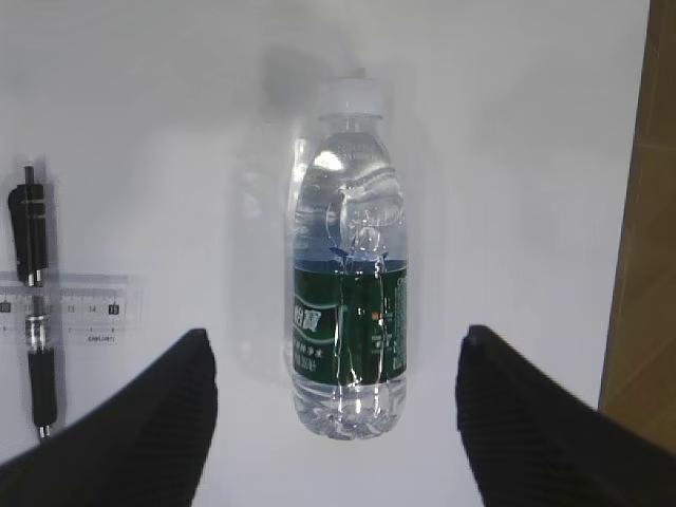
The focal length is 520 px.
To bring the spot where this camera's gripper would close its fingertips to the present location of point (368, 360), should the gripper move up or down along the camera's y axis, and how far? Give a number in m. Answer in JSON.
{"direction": "down", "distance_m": 0.036}

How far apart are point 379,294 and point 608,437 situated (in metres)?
0.176

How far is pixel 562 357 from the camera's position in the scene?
0.346 meters

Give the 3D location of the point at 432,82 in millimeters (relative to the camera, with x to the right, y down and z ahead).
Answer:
(54, -89, 307)

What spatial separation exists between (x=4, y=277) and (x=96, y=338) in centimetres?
5.5

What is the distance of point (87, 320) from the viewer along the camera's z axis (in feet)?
0.891

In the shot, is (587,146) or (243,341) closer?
(243,341)

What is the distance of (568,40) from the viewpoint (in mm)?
323

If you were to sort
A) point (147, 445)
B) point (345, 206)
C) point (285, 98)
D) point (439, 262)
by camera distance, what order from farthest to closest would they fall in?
point (439, 262)
point (285, 98)
point (345, 206)
point (147, 445)

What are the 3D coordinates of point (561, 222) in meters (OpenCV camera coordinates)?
(0.142, -0.007, 0.335)

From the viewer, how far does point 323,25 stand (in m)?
0.290

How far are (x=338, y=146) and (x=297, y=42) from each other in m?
0.073

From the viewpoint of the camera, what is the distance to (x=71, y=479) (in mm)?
65

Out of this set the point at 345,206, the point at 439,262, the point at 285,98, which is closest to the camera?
the point at 345,206

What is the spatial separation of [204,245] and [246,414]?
0.333ft

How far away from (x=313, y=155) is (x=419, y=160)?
65 millimetres

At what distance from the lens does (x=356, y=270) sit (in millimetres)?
248

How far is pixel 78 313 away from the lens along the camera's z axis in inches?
10.62

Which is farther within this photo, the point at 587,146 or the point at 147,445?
the point at 587,146

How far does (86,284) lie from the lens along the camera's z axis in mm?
274

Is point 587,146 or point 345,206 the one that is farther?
point 587,146

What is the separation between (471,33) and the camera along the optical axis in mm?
309

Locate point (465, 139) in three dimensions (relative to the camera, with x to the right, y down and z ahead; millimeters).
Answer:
(76, -57, 315)

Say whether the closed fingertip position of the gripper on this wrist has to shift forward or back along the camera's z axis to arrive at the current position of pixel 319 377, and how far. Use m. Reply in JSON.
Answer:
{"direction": "forward", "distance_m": 0.133}

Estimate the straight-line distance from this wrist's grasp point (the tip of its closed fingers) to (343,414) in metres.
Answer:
0.149

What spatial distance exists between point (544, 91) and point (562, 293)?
13.0 centimetres

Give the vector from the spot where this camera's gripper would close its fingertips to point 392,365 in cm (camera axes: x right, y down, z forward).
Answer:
(2.7, 4.0, 13.6)
